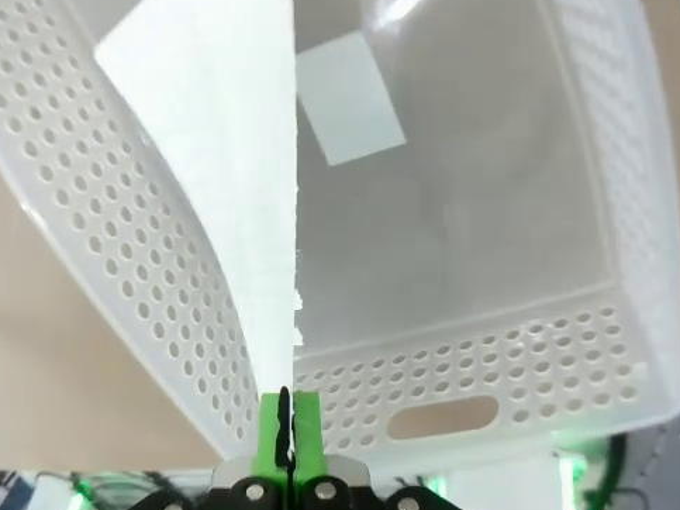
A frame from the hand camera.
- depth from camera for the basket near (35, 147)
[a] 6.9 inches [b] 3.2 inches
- a
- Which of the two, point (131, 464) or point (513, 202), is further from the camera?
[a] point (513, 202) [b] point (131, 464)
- b
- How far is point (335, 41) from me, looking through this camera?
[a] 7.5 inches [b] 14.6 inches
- a
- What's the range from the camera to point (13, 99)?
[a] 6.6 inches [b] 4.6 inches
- a
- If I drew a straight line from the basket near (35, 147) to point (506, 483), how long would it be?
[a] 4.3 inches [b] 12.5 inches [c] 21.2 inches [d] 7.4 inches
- c
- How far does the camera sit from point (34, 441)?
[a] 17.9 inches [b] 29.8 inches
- a
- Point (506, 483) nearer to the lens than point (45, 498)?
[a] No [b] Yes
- b
